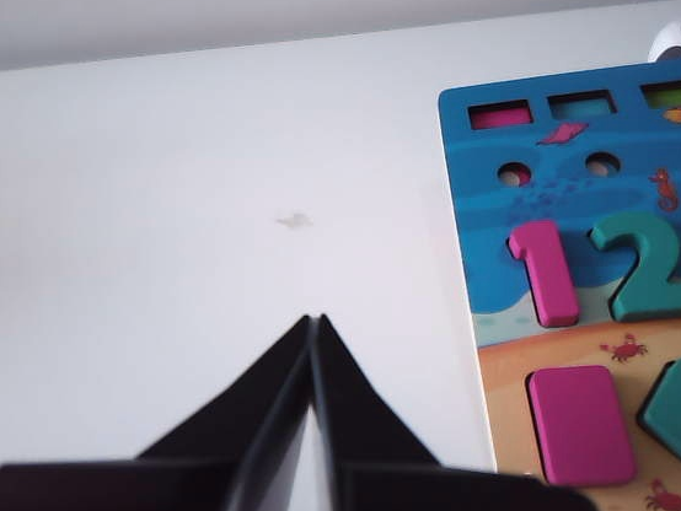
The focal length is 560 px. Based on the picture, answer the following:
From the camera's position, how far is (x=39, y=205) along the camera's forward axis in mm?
319

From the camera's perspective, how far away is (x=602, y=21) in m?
0.43

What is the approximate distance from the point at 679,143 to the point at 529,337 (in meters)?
0.10

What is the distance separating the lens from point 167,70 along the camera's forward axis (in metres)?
0.45

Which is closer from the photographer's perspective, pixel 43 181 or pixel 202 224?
pixel 202 224

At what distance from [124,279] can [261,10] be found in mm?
306

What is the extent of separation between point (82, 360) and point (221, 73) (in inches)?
10.81

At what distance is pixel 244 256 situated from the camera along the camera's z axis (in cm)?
26.5

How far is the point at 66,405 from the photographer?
218mm

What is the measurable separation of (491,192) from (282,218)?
0.12 m

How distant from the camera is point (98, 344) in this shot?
0.24 metres

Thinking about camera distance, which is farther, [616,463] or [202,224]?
[202,224]

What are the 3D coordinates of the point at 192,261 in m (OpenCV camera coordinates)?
(-0.071, 0.003, 0.267)

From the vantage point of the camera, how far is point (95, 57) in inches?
19.61

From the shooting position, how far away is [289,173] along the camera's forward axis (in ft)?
1.03

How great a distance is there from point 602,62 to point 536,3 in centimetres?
11.5

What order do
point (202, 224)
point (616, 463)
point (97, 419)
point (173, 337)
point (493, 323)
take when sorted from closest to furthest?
point (616, 463)
point (493, 323)
point (97, 419)
point (173, 337)
point (202, 224)

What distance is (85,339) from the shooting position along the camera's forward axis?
0.24 m

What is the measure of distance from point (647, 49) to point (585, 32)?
0.05 m

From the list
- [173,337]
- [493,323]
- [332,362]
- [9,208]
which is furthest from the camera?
[9,208]

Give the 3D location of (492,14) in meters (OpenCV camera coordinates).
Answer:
(0.130, -0.207, 0.476)

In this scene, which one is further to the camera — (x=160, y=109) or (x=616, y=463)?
(x=160, y=109)

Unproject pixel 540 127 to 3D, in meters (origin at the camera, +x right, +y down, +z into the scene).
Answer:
(0.078, -0.050, 0.218)
